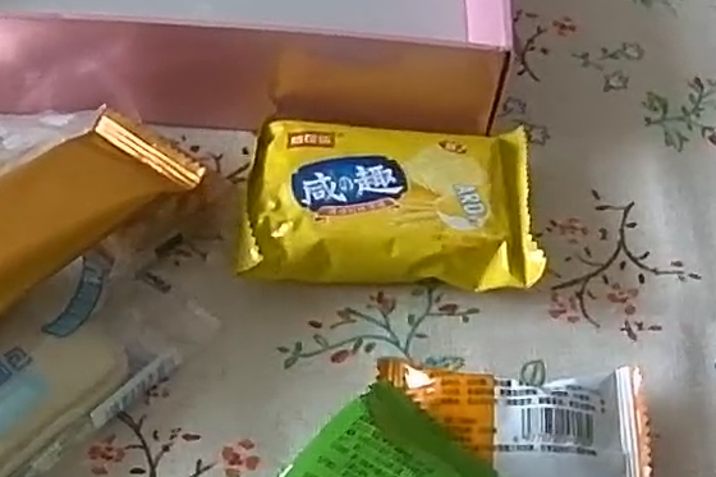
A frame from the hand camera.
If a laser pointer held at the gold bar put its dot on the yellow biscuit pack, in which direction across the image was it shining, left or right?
Right.
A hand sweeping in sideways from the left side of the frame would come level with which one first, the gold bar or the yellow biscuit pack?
The gold bar.
